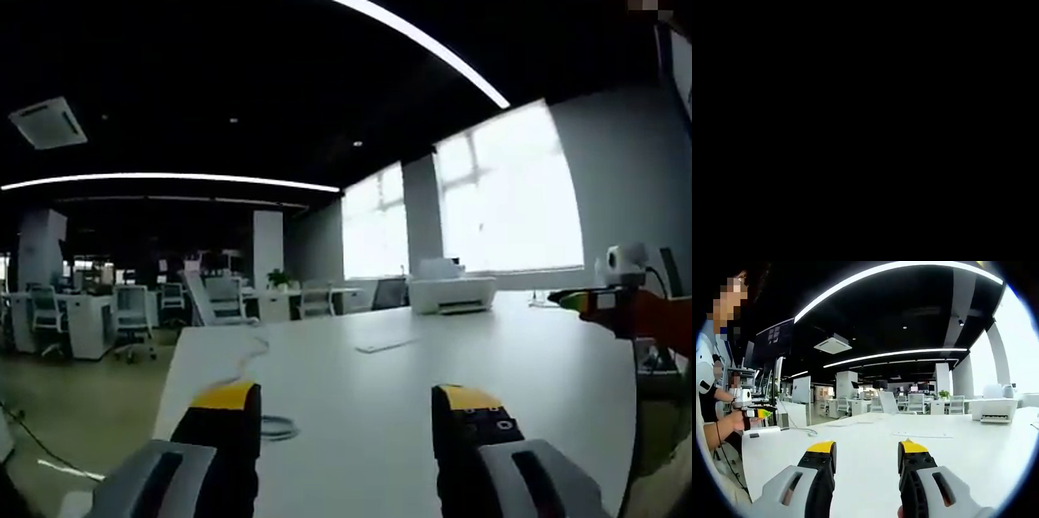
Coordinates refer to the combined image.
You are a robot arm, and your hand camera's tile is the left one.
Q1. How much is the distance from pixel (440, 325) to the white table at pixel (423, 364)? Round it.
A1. about 42 centimeters

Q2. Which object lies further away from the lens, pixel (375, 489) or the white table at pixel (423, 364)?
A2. the white table at pixel (423, 364)

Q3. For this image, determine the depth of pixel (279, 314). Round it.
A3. about 320 centimeters

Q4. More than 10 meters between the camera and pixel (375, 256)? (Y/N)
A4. N

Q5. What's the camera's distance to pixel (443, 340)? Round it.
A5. about 68 centimeters

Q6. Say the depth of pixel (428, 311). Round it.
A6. about 120 centimeters

